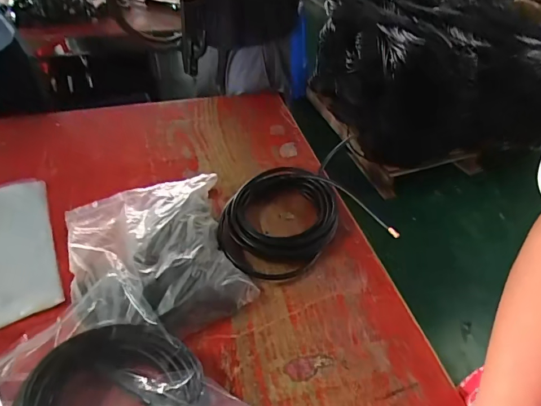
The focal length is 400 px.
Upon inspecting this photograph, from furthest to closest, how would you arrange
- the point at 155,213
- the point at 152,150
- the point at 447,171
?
the point at 447,171
the point at 152,150
the point at 155,213

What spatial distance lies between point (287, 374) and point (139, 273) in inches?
10.60

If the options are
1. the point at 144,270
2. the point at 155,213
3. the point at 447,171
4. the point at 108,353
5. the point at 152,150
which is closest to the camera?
the point at 108,353

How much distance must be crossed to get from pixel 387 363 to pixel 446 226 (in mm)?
1312

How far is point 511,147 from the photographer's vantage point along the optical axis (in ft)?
5.883

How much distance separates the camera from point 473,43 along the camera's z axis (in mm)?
1538

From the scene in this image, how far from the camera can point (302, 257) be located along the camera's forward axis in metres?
0.718

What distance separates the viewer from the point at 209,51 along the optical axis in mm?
1139

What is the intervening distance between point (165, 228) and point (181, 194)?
11.4cm

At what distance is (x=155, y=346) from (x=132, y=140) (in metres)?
0.579

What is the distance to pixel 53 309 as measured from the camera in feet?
2.115

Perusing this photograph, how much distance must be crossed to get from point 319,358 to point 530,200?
162.5 centimetres

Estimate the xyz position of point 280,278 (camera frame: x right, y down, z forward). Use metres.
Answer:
(0.019, 0.129, 0.689)

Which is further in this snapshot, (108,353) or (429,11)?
(429,11)

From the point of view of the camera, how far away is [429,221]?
177.6cm

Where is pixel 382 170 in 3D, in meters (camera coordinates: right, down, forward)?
(0.525, -0.151, 1.819)

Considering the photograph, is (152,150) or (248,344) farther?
(152,150)

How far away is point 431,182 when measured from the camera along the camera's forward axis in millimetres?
1804

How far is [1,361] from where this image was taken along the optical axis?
0.573 m

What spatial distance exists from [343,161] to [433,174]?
42.9 centimetres

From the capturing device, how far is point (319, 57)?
2.120m

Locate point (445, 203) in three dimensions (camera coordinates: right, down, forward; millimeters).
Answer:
(822, 0, 1804)
